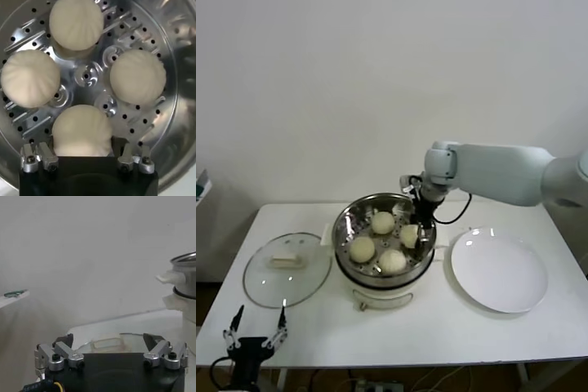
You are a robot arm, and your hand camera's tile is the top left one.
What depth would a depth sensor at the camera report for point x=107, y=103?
26.0 centimeters
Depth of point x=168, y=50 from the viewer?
27.9 centimeters
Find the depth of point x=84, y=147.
20.8 centimeters
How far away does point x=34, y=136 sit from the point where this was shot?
23.4 centimeters
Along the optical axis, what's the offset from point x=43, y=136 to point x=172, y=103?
3.7 centimeters
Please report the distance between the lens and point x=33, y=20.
24.9 centimeters
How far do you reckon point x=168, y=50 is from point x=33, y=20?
20.8 centimeters
